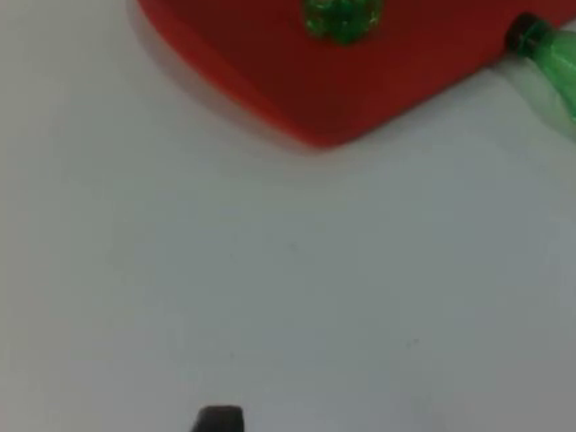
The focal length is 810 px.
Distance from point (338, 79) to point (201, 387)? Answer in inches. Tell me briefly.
Point (338, 79) lies at a distance from point (201, 387) of about 10.7 in.

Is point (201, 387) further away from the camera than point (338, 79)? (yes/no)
no

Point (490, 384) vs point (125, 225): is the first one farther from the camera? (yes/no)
no

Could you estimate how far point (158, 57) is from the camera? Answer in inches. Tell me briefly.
Measured from the camera, point (158, 57) is 24.9 in away.

